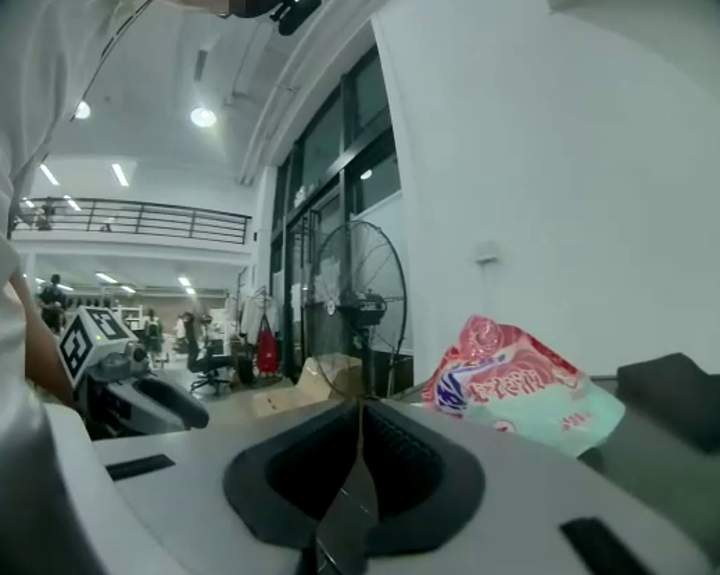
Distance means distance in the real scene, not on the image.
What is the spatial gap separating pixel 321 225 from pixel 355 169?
86.7 centimetres

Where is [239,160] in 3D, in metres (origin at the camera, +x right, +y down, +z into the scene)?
(-3.119, -3.289, 4.591)

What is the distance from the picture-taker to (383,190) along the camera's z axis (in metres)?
1.92

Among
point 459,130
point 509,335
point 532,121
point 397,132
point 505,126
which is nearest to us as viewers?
point 509,335

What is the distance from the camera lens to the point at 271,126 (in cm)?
361.8

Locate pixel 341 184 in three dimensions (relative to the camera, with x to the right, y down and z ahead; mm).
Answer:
(-202, -1131, 2200)

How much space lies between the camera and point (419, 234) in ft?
3.43

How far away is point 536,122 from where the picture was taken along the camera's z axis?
586 millimetres

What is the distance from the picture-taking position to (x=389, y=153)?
189.0 centimetres

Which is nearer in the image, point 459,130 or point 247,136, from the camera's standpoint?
point 459,130

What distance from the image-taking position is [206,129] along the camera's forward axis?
138.30 inches

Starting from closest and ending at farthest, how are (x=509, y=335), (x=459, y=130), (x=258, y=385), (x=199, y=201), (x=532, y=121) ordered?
(x=509, y=335), (x=532, y=121), (x=459, y=130), (x=258, y=385), (x=199, y=201)

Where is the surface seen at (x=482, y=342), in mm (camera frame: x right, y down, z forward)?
(194, 88, 301)

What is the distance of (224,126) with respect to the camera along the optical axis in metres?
3.62

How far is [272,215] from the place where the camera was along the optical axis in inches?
174.39

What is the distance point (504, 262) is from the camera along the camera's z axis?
735 mm

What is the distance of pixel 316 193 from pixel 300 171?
69.18 inches

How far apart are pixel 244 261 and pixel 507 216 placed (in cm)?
538.1

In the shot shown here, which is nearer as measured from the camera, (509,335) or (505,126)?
(509,335)

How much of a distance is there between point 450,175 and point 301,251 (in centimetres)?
237.4

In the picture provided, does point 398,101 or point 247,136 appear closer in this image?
point 398,101

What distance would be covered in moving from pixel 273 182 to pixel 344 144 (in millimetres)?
2962

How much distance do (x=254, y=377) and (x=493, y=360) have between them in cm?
365.8
